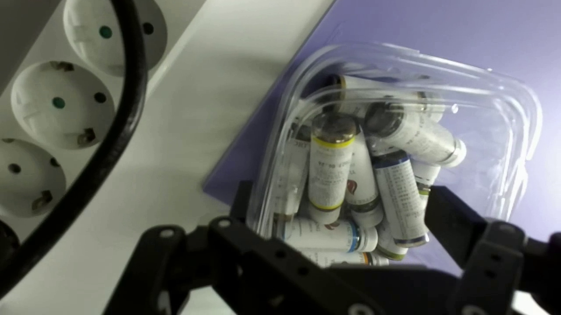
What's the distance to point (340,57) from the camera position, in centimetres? Around 20.5 centimetres.
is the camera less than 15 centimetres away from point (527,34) nope
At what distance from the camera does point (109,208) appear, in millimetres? Roughly 208 millimetres.
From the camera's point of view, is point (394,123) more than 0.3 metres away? nope
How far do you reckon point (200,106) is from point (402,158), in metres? Looks like 0.133 metres.
